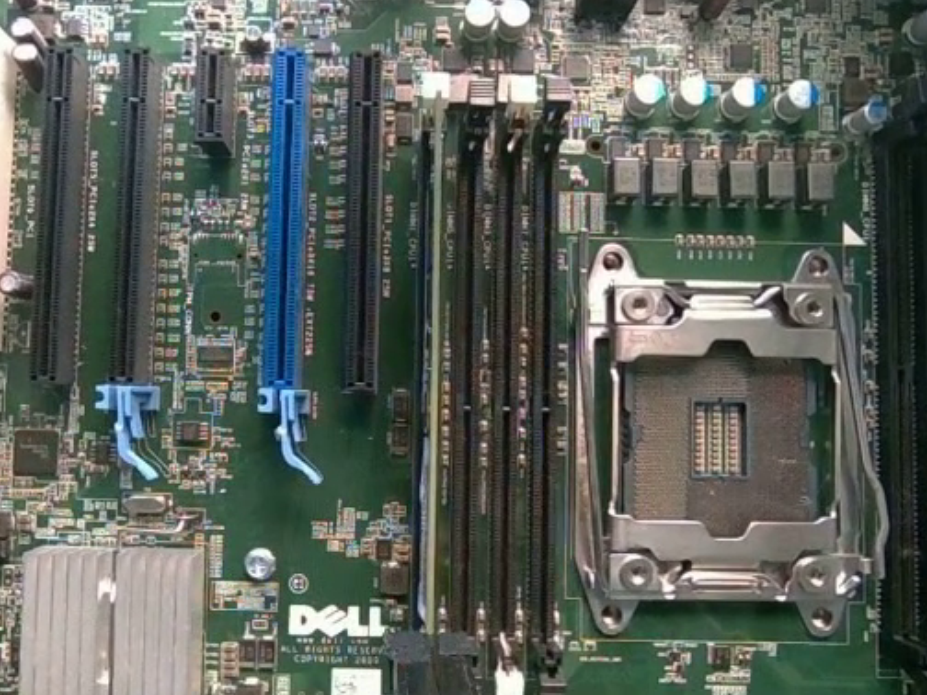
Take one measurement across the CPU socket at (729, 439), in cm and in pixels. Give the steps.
Actual size ≈ 8.4 cm
Edges: (728, 599), (730, 281)
Size in the image = √((730 − 728)² + (599 − 281)²) = 318 px
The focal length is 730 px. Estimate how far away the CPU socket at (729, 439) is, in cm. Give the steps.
Depth = focal length × actual size / size in the image = 730 × 8.4 / 318 = 19.3 cm
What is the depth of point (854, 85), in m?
0.200
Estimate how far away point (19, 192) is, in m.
0.198
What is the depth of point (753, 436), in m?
0.192
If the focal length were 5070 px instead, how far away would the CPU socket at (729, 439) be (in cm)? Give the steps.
Depth = focal length × actual size / size in the image = 5070 × 8.4 / 318 = 133.9 cm
